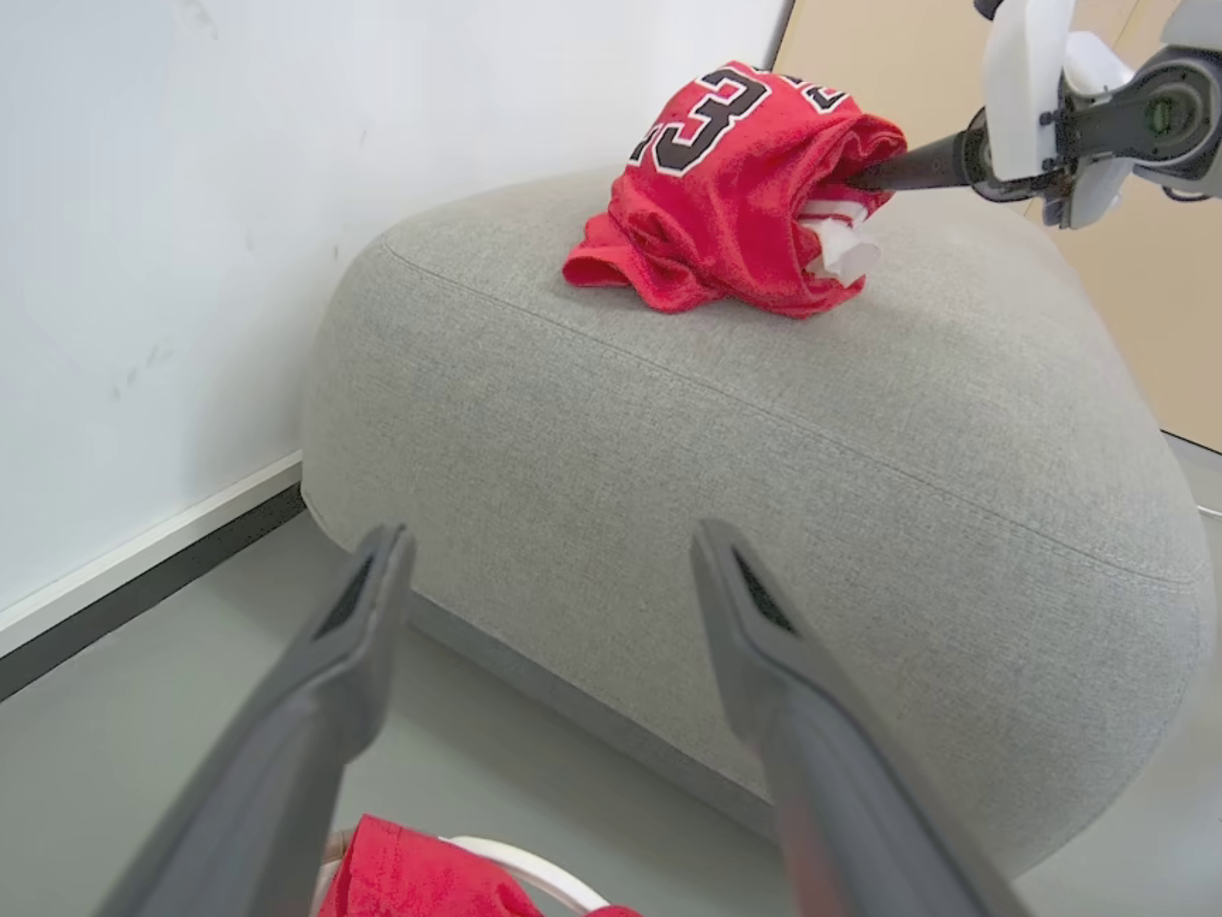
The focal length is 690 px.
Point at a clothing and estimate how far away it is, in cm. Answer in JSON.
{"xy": [757, 142], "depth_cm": 37.2}
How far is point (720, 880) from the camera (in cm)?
48.3
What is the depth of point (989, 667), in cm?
33.1
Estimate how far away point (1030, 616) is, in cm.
32.3
